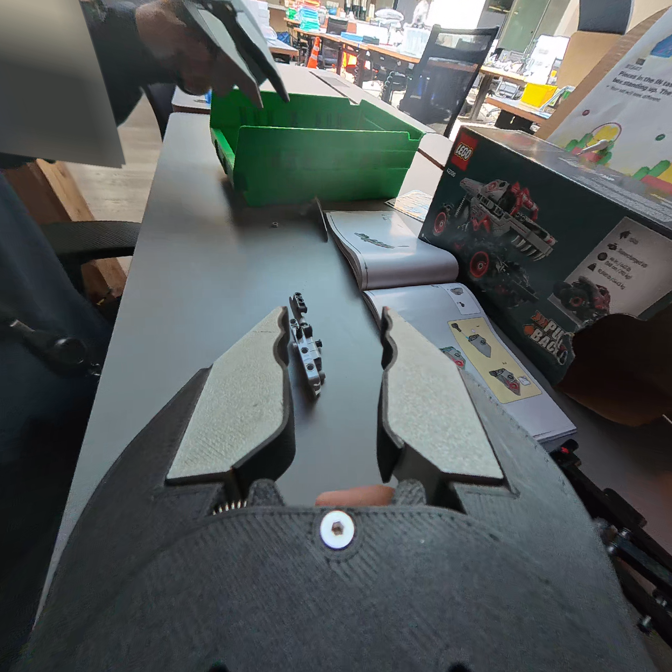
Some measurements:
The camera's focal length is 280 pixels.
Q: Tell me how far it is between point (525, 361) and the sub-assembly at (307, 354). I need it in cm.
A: 22.3 cm.
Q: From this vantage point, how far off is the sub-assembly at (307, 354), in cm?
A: 21.4 cm.
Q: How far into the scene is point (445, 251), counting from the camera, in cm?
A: 35.7 cm.
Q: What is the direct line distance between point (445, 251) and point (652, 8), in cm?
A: 463.6 cm.
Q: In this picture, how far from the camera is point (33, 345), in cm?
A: 22.7 cm.
